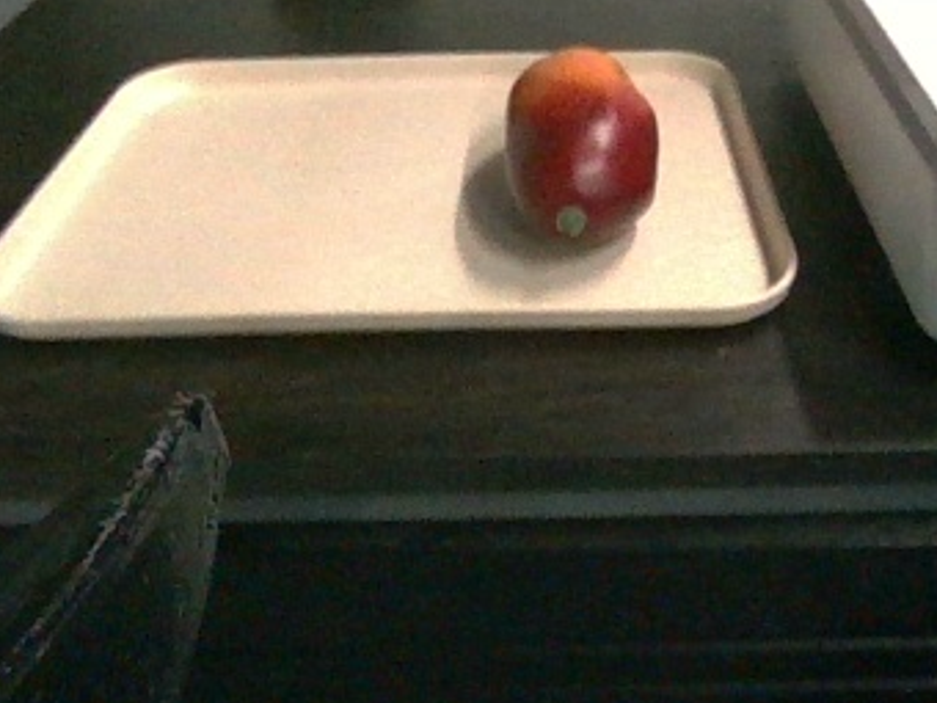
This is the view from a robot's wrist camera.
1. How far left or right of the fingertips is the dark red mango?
left 0.2 in
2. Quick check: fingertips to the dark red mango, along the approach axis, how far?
around 11.2 in
